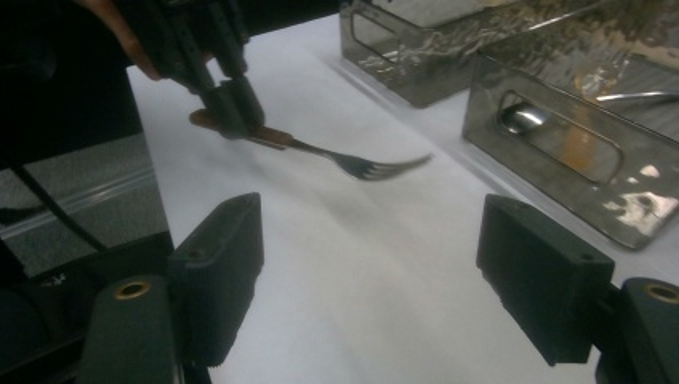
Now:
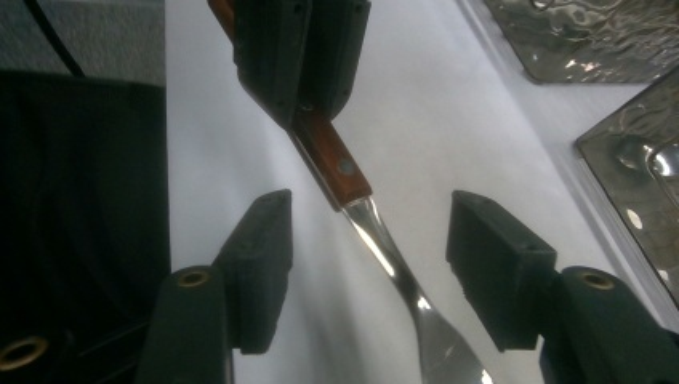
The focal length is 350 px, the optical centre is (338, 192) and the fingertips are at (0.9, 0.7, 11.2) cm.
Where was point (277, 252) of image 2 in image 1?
[238, 259]
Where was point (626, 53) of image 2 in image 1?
[470, 63]
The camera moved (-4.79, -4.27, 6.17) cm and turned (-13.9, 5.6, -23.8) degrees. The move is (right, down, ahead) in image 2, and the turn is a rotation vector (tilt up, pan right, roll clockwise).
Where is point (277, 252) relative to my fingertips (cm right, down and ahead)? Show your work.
In image 1: (238, 259)
Lens distortion: small
With the camera's turn undone = (238, 259) rotated by (13.9, -5.6, 23.8) degrees = (199, 122)
Disparity in y = 122 - 252 = -130 px
Pixels from centre = 122 - 192 = -70 px
Depth = (focal length * move down - pixels from centre * move ahead) / disparity = (350 * (-4.27) - (-70) * 6.17) / (-130) = (-1494.5 - (-431.9)) / (-130) = -1062.6 / (-130) = 8.2 cm
Right of the camera = (x - centre x) * depth / focal length = (277 - 338) * 8.2 / 350 = -1.4 cm
Down from the camera = (y - centre y) * depth / focal length = (252 - 192) * 8.2 / 350 = 1.4 cm
From the fingertips = (right, down, depth) - fingertips = (-1.4, 1.4, 8.2) - (0.9, 0.7, 11.2) = (-2.3, 0.7, -3.0) cm
Is that point where the fingertips would close? maybe
